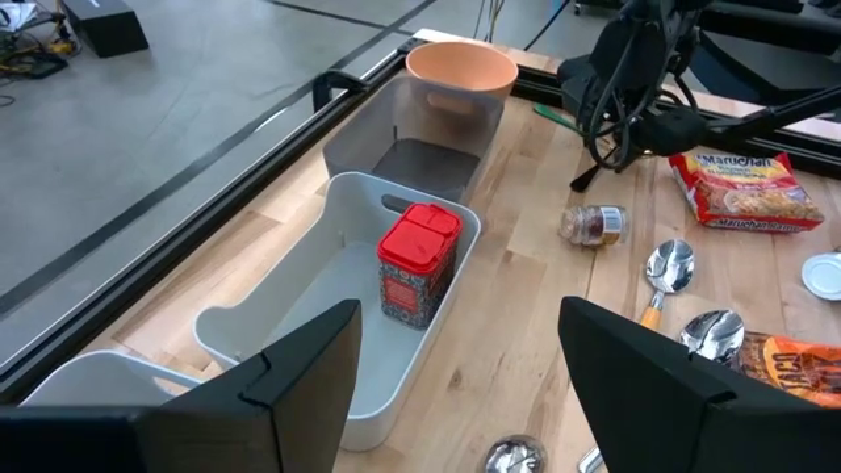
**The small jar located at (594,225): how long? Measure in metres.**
0.062 metres or so.

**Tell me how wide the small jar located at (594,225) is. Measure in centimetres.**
Just about 4.1 centimetres.

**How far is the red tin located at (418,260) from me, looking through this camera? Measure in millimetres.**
305 millimetres from the camera.

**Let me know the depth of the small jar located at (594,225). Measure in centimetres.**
Roughly 42.6 centimetres.

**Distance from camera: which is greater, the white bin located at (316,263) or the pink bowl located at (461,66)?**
the pink bowl

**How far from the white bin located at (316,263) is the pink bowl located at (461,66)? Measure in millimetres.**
It's about 403 millimetres.

